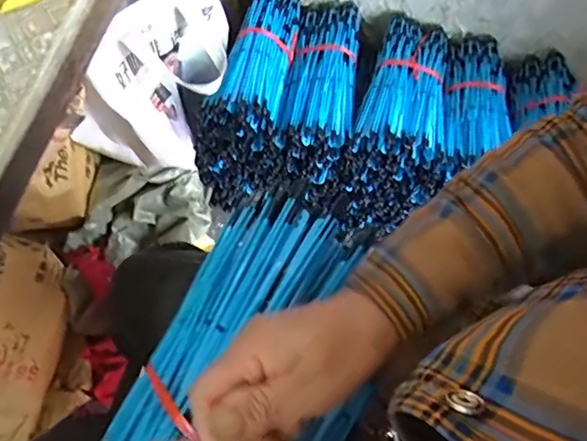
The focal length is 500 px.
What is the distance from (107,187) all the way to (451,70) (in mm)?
645

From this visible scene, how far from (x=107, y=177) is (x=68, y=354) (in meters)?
0.365

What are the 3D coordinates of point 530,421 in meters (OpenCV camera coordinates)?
(0.090, 0.076, 0.198)

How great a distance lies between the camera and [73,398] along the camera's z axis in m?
0.967

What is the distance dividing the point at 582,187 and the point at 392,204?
1.969 feet

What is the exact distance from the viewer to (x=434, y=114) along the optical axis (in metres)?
0.762

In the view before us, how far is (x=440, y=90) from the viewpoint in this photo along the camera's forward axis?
2.604 ft

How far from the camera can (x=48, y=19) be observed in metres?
0.355

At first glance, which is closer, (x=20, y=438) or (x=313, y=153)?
(x=313, y=153)

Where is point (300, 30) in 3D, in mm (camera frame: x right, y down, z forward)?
(11, -330, 843)

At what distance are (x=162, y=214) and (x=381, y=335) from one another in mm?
756

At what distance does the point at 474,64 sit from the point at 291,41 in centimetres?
30.8

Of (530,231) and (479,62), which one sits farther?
(479,62)

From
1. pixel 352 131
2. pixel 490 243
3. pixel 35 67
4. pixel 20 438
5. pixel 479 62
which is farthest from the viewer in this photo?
pixel 20 438

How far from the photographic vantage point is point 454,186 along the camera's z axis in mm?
308

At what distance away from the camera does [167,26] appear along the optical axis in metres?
0.711

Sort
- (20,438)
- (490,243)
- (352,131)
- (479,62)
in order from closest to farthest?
(490,243) → (352,131) → (479,62) → (20,438)

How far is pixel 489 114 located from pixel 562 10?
0.731 feet

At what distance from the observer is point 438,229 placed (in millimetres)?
285

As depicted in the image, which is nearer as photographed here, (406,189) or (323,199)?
(406,189)

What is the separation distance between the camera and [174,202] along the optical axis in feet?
3.054

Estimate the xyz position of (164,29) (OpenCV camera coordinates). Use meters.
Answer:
(-0.191, -0.283, 0.712)

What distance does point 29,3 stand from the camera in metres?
0.357
